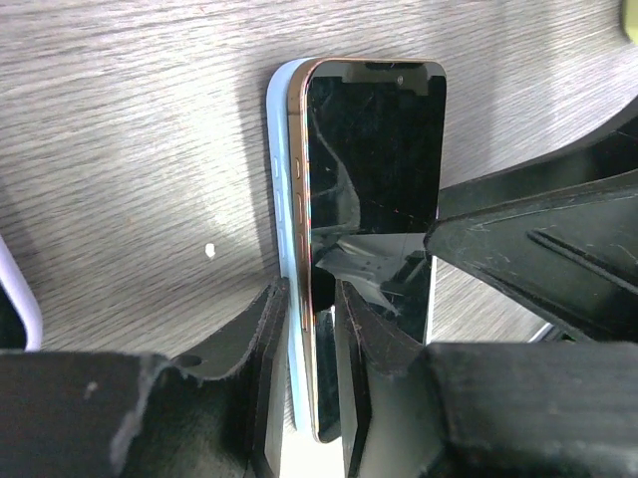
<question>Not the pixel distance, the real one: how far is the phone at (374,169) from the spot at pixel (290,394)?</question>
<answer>10.5 cm</answer>
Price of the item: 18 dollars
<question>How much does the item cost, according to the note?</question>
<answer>18 dollars</answer>
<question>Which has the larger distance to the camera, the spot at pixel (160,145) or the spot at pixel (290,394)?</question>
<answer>the spot at pixel (290,394)</answer>
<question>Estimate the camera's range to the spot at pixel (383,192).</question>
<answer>14.8 cm</answer>
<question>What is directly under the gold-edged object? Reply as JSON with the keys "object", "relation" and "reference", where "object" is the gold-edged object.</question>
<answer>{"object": "gold-edged phone", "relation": "on", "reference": "light blue phone-shaped object"}</answer>
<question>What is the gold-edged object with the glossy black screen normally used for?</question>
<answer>Making calls, messaging and using apps</answer>
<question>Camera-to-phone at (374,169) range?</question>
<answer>14.3 cm</answer>
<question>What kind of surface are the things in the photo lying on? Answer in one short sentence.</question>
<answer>They are lying on a light grey surface with a wood-grain pattern.</answer>
